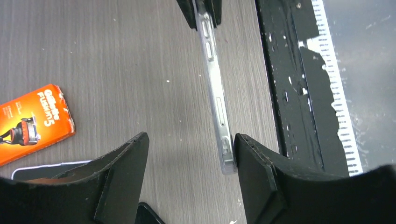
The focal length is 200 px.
[request] What distance is the orange Gillette box located at column 32, row 121 from the robot's fingertips?
[reply] approx. 357 millimeters
